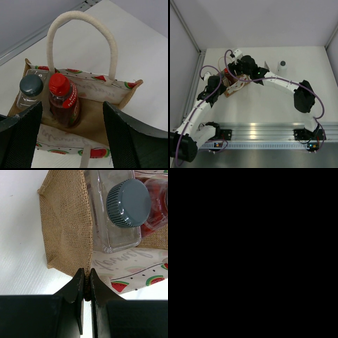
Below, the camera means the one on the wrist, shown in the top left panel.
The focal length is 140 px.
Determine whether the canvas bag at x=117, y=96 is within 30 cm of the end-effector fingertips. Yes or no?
Yes
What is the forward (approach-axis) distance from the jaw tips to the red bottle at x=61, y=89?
The red bottle at x=61, y=89: 3.9 cm.
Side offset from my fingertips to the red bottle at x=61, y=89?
Estimate: 1.6 cm to the left.
